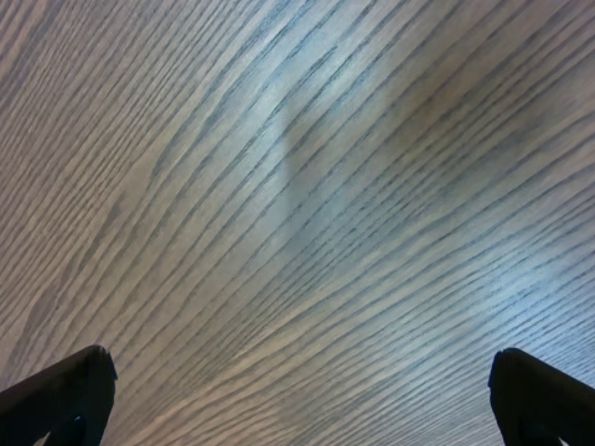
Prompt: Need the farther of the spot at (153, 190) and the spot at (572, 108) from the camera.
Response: spot at (153, 190)

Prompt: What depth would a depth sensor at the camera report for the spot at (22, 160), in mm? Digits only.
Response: 238

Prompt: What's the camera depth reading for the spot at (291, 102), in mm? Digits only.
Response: 197

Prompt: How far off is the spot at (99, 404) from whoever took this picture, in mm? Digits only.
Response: 90

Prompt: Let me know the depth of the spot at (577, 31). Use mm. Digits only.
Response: 165

